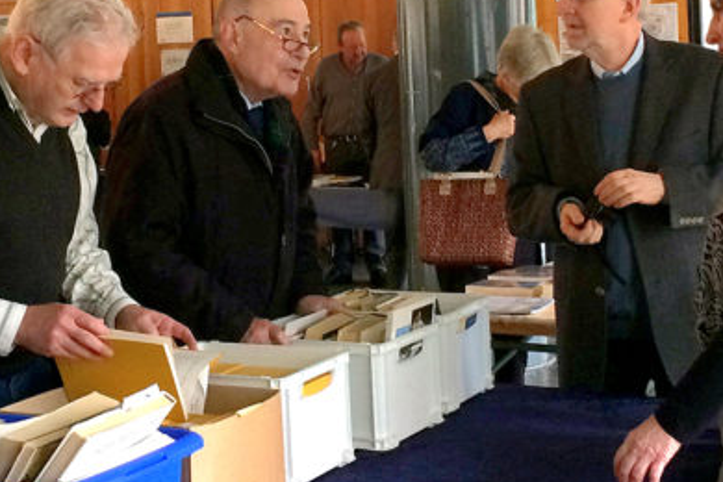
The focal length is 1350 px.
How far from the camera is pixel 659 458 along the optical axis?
2078mm

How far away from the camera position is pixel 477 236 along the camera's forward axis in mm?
5551

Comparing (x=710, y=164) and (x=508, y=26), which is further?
(x=508, y=26)

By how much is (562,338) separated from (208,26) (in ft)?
29.9

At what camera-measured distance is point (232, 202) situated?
309 centimetres

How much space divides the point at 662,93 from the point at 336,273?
6.61 meters

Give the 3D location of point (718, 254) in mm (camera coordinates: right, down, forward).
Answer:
(562, 22, 2155)

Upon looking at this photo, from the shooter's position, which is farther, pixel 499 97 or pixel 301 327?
pixel 499 97

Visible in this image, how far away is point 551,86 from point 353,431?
1.15 metres

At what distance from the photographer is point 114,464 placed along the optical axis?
5.57 ft

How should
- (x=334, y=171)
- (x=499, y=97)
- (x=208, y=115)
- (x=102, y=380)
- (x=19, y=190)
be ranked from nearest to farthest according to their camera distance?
1. (x=102, y=380)
2. (x=19, y=190)
3. (x=208, y=115)
4. (x=499, y=97)
5. (x=334, y=171)

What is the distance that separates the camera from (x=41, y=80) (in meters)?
2.47

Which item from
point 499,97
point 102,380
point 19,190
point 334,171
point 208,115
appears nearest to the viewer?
point 102,380

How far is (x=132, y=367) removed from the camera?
6.77ft

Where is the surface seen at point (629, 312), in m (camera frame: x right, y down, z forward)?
(0.61, 0.16, 3.10)

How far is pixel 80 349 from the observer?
6.98ft

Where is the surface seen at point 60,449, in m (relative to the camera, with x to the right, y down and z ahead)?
(-0.37, 0.25, 1.63)

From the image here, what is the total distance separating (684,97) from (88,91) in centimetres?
137

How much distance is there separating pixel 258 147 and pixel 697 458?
4.03 feet

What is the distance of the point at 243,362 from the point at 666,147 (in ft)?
3.91

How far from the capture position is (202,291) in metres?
2.94

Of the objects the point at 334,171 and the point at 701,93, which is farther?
the point at 334,171

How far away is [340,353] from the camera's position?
2304 mm
